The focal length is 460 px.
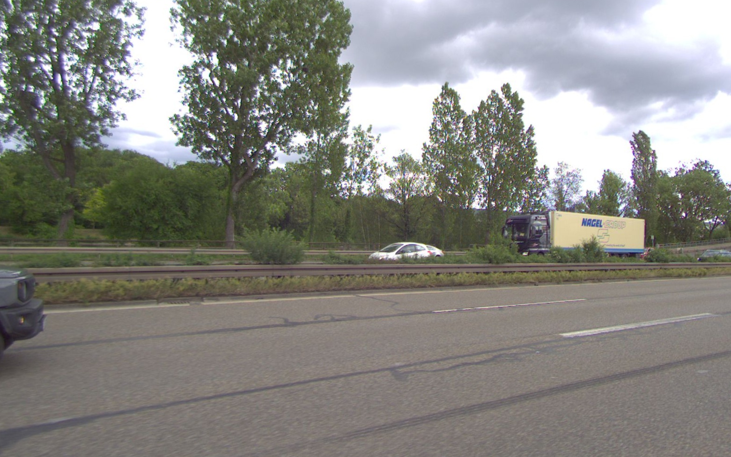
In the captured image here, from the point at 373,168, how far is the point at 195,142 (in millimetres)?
16430

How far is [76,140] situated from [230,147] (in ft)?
35.0

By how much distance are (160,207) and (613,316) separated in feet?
108

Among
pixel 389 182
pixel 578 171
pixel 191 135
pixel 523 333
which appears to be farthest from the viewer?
pixel 578 171

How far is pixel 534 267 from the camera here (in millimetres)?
18910

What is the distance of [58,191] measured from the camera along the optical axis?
3101 centimetres

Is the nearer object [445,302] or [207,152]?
[445,302]

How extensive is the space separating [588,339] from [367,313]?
4203 millimetres

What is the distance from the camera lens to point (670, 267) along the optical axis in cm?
2413

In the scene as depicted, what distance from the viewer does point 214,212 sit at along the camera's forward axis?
4413cm

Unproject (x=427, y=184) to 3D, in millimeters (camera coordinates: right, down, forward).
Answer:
(6600, -4425, 48595)

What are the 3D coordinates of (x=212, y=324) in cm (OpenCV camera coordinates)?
(-258, 156, 788)

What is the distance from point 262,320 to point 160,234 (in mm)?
30183

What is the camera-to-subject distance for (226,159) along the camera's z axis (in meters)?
37.4

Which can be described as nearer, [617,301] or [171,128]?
[617,301]

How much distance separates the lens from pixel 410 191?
48.1m

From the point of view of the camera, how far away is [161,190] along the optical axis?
34.1m

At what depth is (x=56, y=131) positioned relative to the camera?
29546mm

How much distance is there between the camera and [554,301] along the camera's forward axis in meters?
11.8

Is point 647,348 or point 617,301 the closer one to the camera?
point 647,348

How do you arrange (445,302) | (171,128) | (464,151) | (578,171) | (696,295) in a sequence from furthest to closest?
(578,171)
(464,151)
(171,128)
(696,295)
(445,302)

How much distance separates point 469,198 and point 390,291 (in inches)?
1781

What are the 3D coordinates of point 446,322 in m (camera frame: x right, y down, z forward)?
(1.47, 1.65, 8.30)
